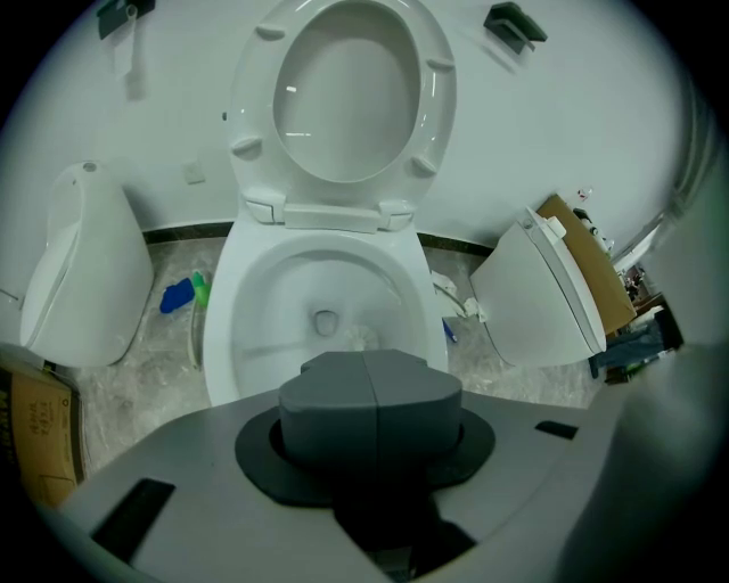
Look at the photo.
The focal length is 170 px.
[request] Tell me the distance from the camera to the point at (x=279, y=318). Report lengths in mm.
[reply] About 360 mm.
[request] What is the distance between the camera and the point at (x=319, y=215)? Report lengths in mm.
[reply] About 281 mm.
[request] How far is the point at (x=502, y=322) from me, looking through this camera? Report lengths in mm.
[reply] About 704 mm.
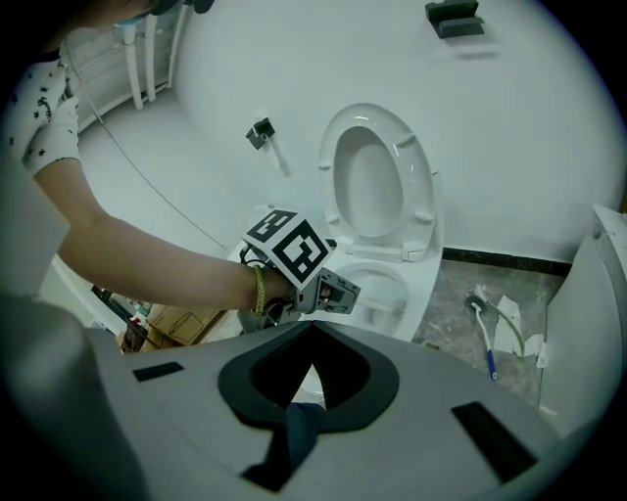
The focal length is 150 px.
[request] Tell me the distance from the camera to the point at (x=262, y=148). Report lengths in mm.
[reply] About 923 mm.
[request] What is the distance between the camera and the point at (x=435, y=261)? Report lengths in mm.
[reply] About 354 mm.
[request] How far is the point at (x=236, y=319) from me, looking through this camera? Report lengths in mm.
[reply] About 1156 mm.
